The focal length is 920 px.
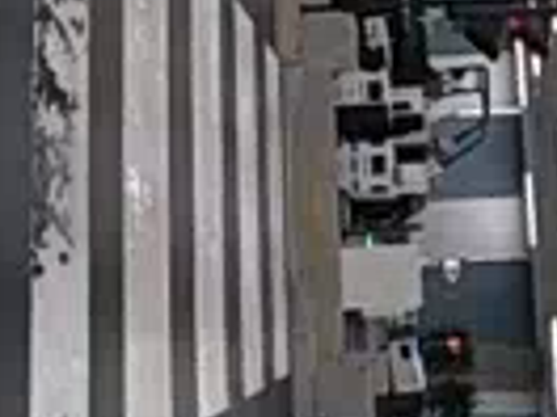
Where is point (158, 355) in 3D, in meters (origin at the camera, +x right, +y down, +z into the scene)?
(-0.461, 0.559, 3.526)

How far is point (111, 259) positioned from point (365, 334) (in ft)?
22.476

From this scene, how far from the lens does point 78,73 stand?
9.210 feet

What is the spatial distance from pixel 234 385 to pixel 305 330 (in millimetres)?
2086

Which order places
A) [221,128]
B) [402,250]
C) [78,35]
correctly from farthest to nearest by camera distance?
[402,250], [221,128], [78,35]

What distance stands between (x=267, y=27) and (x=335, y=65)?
965 mm

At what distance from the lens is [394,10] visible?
9.131 metres

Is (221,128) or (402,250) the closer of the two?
(221,128)

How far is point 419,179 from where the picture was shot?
9.977 m

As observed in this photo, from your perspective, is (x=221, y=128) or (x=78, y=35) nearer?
(x=78, y=35)

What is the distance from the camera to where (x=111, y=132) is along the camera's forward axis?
3.107m

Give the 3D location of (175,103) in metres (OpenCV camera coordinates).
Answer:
(-0.440, -0.450, 3.864)

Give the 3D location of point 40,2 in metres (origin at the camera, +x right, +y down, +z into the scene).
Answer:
(-0.678, -0.588, 2.561)

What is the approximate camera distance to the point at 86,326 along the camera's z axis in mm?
2827

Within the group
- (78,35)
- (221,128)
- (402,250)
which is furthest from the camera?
(402,250)

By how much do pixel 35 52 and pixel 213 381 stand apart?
88.78 inches

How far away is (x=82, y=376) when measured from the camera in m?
2.791

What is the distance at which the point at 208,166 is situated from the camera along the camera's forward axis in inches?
174.68

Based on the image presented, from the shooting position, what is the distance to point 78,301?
2.757m

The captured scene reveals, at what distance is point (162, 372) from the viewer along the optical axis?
3.560 m

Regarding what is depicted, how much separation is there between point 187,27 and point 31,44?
168.4 cm

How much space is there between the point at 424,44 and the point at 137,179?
7.448 m
